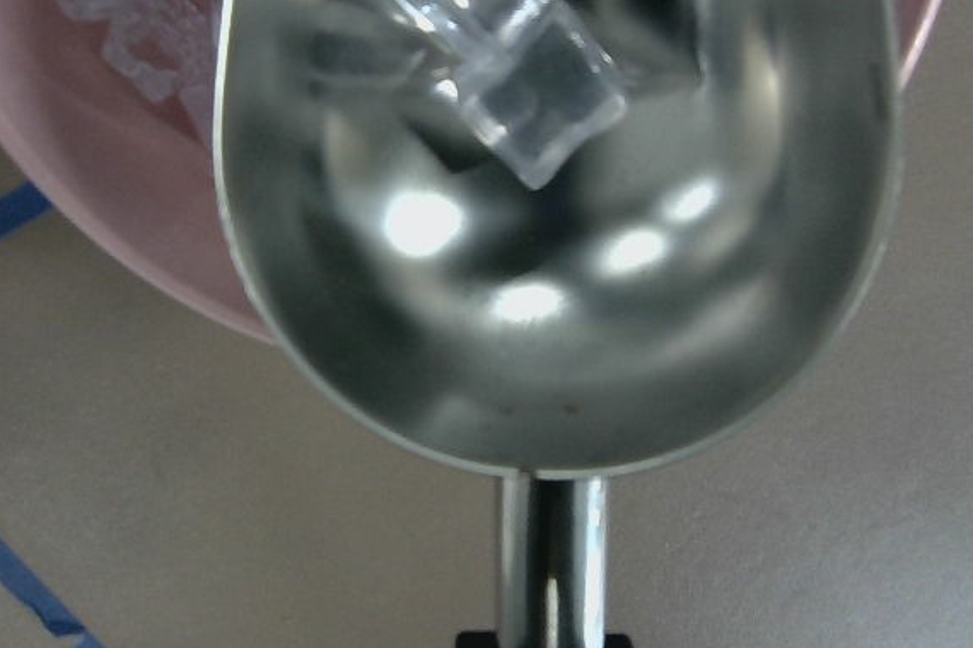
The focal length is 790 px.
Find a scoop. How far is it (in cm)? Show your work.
Position in the image: (564, 336)
Edges: (234, 255), (874, 255)
Size in pixels = 874 - 234 = 640 px
True size ≈ 9.1 cm
Distance from the camera = focal length * true size / size in pixels = 790 * 9.1 / 640 = 11.2 cm
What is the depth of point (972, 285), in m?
0.298
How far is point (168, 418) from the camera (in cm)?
25.4
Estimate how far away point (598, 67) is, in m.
0.125
